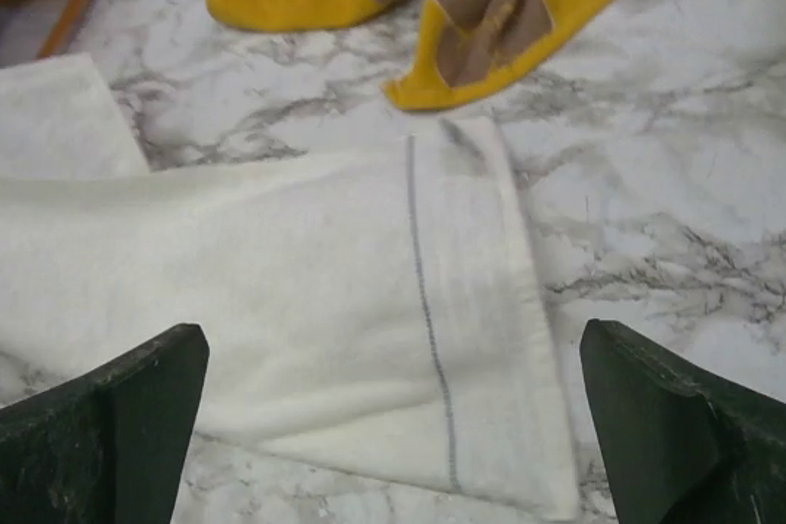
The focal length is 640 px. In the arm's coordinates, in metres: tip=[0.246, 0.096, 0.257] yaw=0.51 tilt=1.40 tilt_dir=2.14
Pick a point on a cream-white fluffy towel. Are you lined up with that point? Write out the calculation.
Cream-white fluffy towel: at (339, 259)
Where the gripper would land if lowered straight down: (556, 494)
Error right in the picture ~ -0.124 m
Error up in the picture ~ 0.152 m
Picture right, in the arm's axes = (cos(yaw), sin(yaw)) = (cos(0.51), sin(0.51)) = (0.873, 0.488)
Picture up, in the arm's axes = (-sin(yaw), cos(yaw)) = (-0.488, 0.873)
Move = error right * picture right + error up * picture up = -0.124 * (0.873, 0.488) + 0.152 * (-0.488, 0.873) = (-0.182, 0.072) m
New position = tip + move = (0.246, 0.096) + (-0.182, 0.072) = (0.064, 0.168) m
Distance to move = sqrt((-0.182)**2 + 0.072**2) = 0.196 m
Lined up (within 0.02 m)? 0.196 >= 0.02, so no
